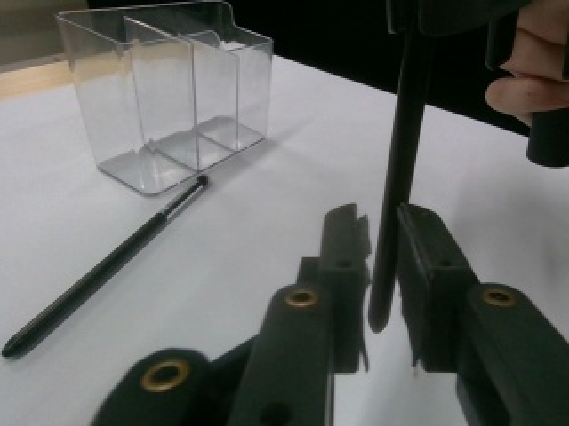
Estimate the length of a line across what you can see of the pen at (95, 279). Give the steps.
Real span ~ 14.8 cm
Opposite edges: (7, 355), (208, 183)
Span in the image = sqrt((208 - 7)**2 + (355 - 183)**2) = 265 px
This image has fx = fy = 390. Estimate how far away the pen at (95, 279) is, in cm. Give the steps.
Distance = focal length * real span / span in the image = 390 * 14.8 / 265 = 21.8 cm
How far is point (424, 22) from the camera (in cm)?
8.6
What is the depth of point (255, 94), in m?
0.30
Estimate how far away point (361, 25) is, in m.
0.74
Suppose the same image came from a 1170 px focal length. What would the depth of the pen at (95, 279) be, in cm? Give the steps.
Distance = focal length * real span / span in the image = 1170 * 14.8 / 265 = 65.3 cm
